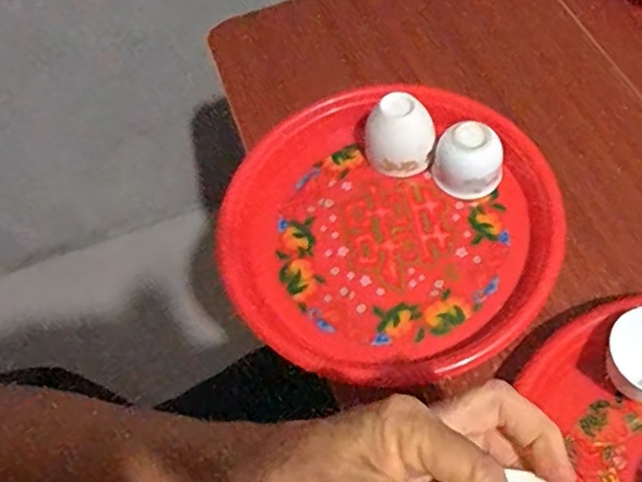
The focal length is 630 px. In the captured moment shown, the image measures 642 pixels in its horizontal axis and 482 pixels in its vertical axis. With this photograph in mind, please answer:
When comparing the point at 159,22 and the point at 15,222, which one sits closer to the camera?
the point at 159,22

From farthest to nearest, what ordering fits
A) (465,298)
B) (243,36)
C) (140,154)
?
1. (140,154)
2. (243,36)
3. (465,298)

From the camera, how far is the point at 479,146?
0.442 m

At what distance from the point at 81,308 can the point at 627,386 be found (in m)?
1.014

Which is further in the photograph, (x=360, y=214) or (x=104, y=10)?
(x=104, y=10)

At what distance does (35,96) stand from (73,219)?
24.5 centimetres

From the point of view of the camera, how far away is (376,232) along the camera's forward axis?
46.7cm

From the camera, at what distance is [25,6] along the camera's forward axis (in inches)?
30.89

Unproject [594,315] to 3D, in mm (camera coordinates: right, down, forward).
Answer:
(174, 47, 382)

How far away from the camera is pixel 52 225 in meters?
1.098

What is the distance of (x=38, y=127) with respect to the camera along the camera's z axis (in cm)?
96.3

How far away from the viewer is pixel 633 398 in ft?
1.205

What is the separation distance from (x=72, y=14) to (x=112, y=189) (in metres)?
0.331

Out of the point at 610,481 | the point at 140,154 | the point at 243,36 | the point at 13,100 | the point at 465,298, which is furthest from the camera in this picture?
the point at 140,154

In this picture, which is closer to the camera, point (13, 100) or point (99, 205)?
point (13, 100)

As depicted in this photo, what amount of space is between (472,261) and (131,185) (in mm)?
759

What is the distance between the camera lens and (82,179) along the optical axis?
3.444 ft

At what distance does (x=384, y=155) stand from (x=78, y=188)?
2.391ft

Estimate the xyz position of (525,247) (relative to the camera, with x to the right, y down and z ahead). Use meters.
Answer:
(0.147, 0.005, 0.436)

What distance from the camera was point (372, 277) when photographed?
0.451 meters

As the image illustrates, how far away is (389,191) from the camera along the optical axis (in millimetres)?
482

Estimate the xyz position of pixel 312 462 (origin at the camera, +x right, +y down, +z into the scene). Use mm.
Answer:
(-2, 86, 254)
